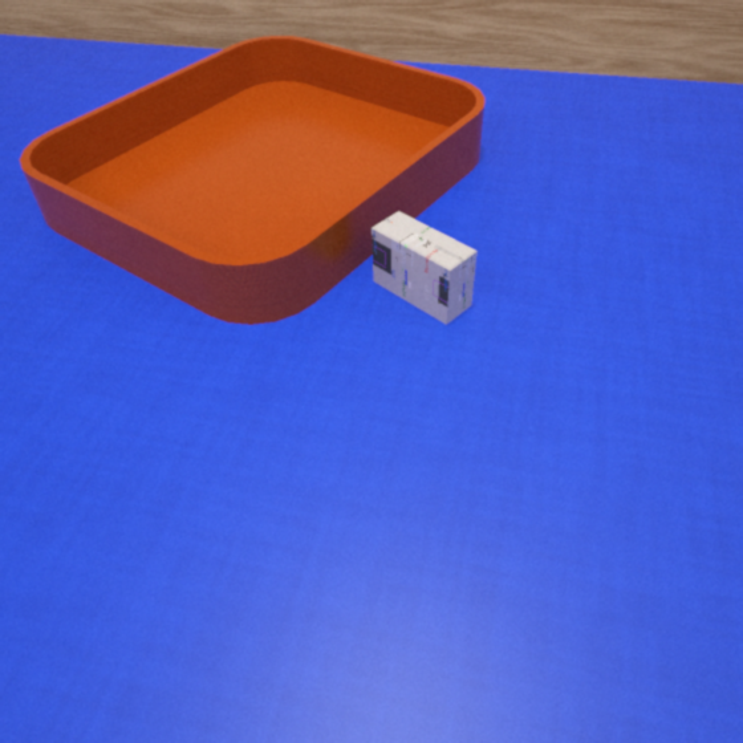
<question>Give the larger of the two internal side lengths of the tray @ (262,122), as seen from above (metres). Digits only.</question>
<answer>0.252</answer>
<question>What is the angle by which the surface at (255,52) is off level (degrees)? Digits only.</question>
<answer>90</answer>
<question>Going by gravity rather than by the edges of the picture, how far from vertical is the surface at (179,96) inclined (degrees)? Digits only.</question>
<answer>0</answer>
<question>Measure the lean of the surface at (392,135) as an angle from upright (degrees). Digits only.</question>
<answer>90</answer>
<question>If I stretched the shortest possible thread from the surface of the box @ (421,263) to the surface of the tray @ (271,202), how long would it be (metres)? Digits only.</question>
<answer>0.017</answer>
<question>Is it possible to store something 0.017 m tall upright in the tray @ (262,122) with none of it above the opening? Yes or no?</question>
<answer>Yes.</answer>
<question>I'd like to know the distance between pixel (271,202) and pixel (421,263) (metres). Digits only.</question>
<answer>0.146</answer>
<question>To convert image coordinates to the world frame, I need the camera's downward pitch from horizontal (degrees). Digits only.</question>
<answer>47</answer>
